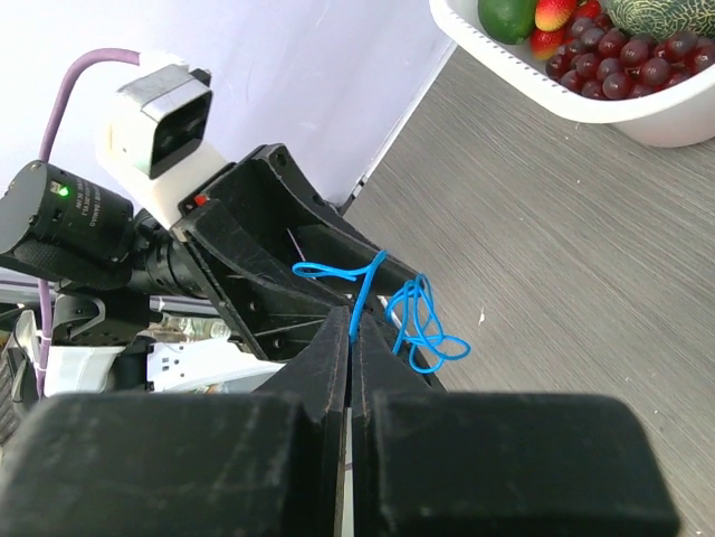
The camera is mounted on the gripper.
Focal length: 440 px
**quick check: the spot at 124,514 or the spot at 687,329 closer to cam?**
the spot at 124,514

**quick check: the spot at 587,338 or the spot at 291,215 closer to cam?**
the spot at 291,215

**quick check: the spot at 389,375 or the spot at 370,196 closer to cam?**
the spot at 389,375

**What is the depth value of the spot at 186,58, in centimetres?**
56.5 cm

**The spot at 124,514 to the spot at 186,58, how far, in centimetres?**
64.3 cm

